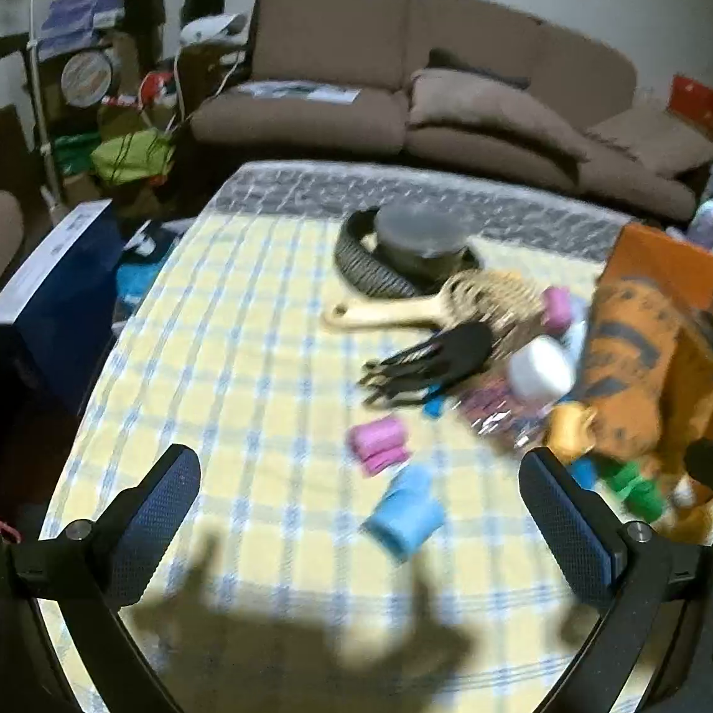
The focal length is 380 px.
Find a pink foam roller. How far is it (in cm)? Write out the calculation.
Position in the image: (379, 446)
Edges: (352, 455), (407, 434)
Size in the image = √((407 − 352)² + (455 − 434)²) = 59 px
Physical size ≈ 3.5 cm
Distance = focal length × physical size / size in the image = 380 × 3.5 / 59 = 22.5 cm
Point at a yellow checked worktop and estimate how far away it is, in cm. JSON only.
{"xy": [251, 373], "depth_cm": 26.0}
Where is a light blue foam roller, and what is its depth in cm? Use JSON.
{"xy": [404, 513], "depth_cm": 17.7}
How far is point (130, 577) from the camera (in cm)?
6.0
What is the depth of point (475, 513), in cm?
20.3
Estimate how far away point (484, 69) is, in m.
1.047
